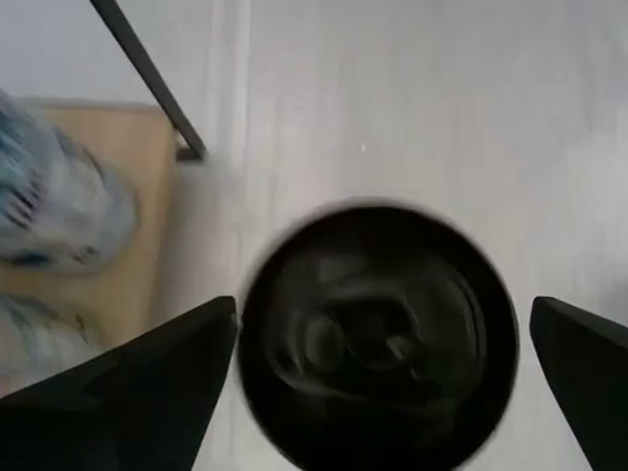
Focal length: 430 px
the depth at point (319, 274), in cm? Approximately 9.0 centimetres
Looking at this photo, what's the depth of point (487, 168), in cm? Approximately 25.6 centimetres
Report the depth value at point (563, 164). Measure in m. Approximately 0.254 metres
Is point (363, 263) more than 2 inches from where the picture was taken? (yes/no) Yes
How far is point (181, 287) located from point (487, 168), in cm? Approximately 19.6 centimetres
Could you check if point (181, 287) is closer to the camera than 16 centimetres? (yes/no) No
